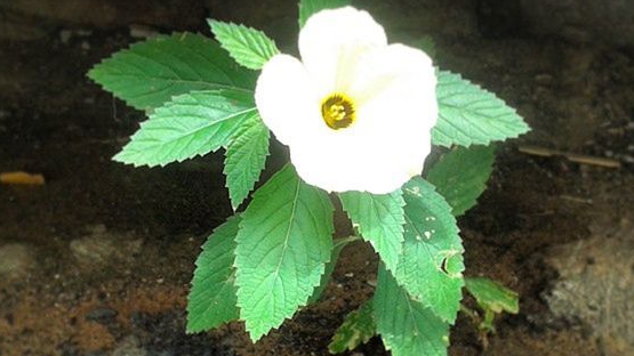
Prompt: Measure longest side of the green leaf at pixel (280, 249).
Response: Around 4.9 cm long.

Prompt: Before I do anything, I need to know how wide the white flower is.
Response: My estimate is 5.0 cm.

Prompt: Could you tell me whether the leaf cluster would fit into a gap 7 cm wide?
Response: No

